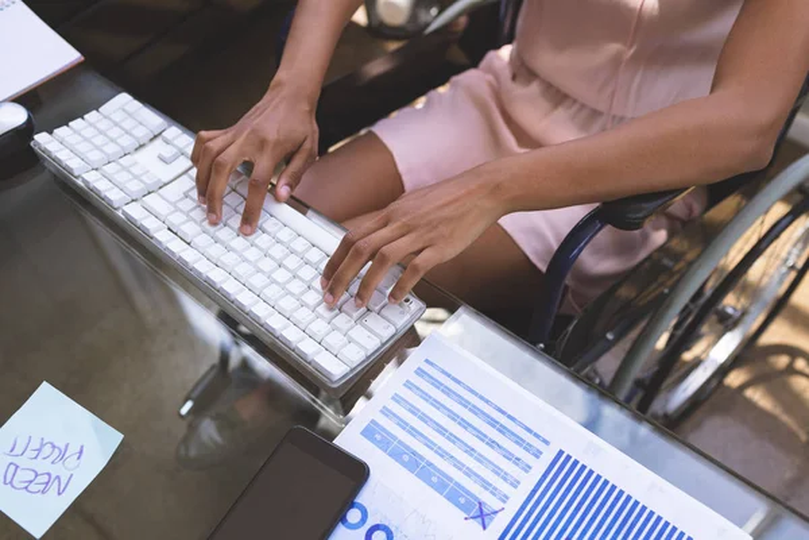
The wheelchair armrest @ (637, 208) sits 1078mm from the camera.
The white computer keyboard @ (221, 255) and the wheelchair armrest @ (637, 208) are 437mm apart.
